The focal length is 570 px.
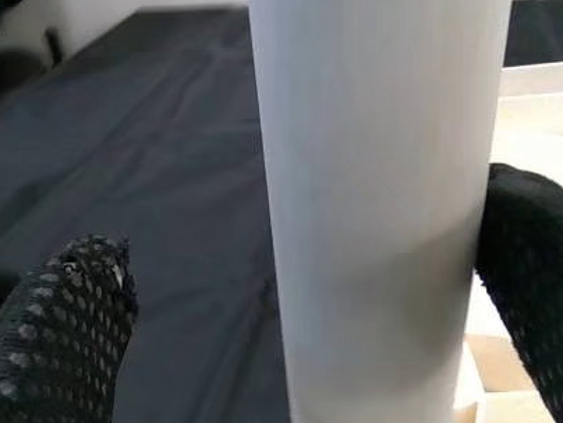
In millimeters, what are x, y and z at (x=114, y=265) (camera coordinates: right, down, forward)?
(-28, 9, 91)

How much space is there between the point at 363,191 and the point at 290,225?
1.5 cm

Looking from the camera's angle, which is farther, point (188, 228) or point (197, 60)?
point (197, 60)

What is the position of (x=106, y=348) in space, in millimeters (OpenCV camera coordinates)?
(-26, 20, 82)

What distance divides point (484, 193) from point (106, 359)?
0.06 meters

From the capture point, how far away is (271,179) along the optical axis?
0.293ft

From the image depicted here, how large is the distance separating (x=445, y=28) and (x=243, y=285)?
0.924 feet

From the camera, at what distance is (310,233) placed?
0.09 meters

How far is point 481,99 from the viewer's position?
0.08 m

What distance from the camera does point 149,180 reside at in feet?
1.43

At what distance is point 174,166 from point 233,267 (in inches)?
5.42

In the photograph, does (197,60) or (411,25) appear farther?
(197,60)

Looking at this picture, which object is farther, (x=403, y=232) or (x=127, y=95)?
(x=127, y=95)

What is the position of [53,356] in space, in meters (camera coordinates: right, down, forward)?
(-0.028, 0.018, 0.068)

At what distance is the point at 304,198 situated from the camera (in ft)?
0.28

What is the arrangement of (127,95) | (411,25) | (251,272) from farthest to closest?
(127,95) → (251,272) → (411,25)

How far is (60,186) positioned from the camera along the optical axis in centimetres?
42.0

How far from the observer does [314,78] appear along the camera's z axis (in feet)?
0.24

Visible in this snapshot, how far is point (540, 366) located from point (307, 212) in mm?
38

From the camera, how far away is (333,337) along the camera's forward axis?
9.3 centimetres

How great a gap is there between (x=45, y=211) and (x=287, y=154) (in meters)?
0.35

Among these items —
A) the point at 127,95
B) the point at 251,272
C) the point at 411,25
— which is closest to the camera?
the point at 411,25

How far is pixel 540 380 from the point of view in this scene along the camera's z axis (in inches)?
3.13
